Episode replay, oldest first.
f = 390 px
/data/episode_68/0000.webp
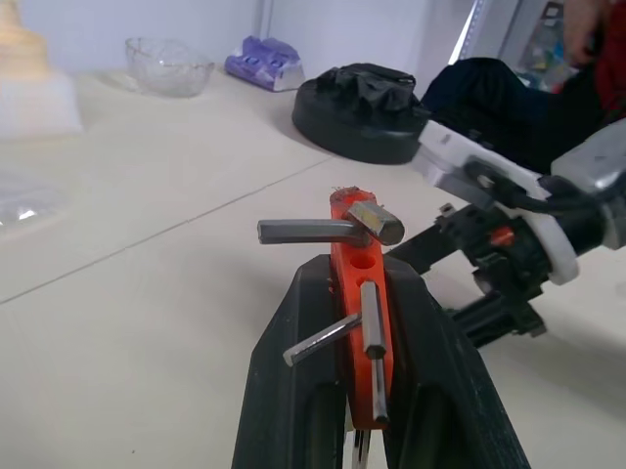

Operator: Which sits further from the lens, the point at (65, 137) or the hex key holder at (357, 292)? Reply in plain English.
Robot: Looking at the hex key holder at (357, 292) and the point at (65, 137), the one further back is the point at (65, 137).
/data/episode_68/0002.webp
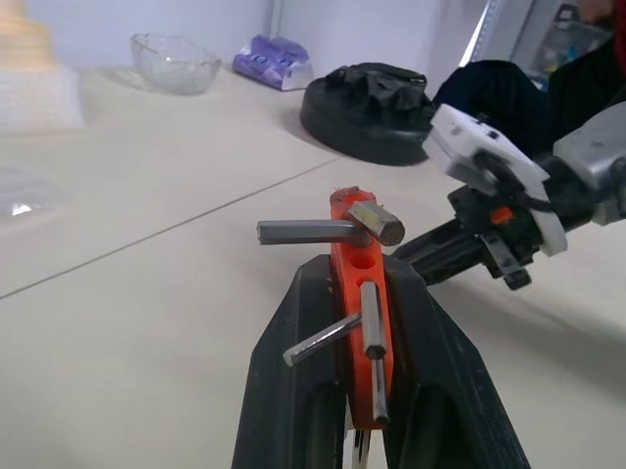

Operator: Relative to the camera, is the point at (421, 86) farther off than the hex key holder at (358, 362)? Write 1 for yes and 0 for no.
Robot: 1
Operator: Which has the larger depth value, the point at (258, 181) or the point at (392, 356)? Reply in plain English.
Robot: Between the point at (258, 181) and the point at (392, 356), the object deeper in the scene is the point at (258, 181).
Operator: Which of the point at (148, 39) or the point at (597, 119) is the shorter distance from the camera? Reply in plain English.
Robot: Measured from the camera, the closer of the point at (148, 39) and the point at (597, 119) is the point at (597, 119).
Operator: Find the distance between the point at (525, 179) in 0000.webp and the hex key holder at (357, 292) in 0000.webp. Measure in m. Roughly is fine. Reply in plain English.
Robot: distance from the point at (525, 179) in 0000.webp to the hex key holder at (357, 292) in 0000.webp is roughly 0.15 metres
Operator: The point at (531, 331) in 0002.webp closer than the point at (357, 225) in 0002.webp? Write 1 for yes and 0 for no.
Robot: 0
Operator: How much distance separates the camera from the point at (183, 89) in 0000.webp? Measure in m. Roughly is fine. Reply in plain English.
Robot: The estimated depth of the point at (183, 89) in 0000.webp from the camera is 0.50 metres.
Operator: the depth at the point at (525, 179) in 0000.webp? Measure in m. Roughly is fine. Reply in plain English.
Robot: The camera is separated from the point at (525, 179) in 0000.webp by 0.18 metres.
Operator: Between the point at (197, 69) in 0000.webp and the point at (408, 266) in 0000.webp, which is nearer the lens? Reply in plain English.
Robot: Comparing the point at (408, 266) in 0000.webp with the point at (197, 69) in 0000.webp, the nearer to the camera is the point at (408, 266) in 0000.webp.
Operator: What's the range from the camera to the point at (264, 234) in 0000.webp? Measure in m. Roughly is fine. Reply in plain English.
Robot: Along the camera's viewing axis, the point at (264, 234) in 0000.webp is 0.08 metres out.
